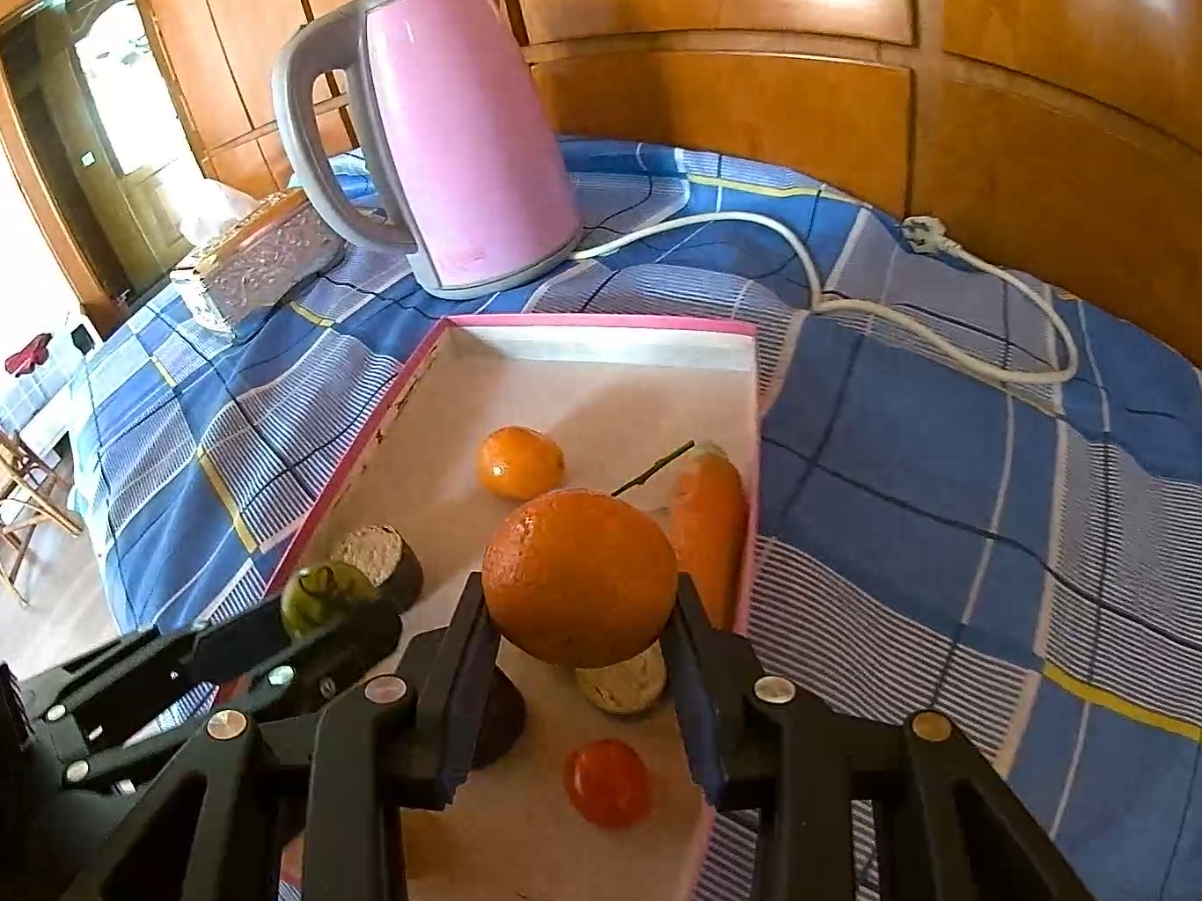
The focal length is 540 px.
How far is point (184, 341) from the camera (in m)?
0.520
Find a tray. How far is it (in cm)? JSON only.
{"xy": [513, 885], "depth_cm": 13.6}
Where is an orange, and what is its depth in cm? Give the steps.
Position in the image: (577, 572)
Edges: (492, 540), (666, 619)
Apparent size = √((666 - 492)² + (619 - 540)²) = 191 px
Real size ≈ 3.7 cm
Depth = focal length × real size / apparent size = 540 × 3.7 / 191 = 10.5 cm
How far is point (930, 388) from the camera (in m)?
0.243
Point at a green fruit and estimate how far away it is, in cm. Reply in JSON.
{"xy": [323, 591], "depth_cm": 14.6}
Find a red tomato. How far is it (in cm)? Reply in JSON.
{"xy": [606, 779], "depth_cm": 14.3}
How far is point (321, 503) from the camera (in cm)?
23.3
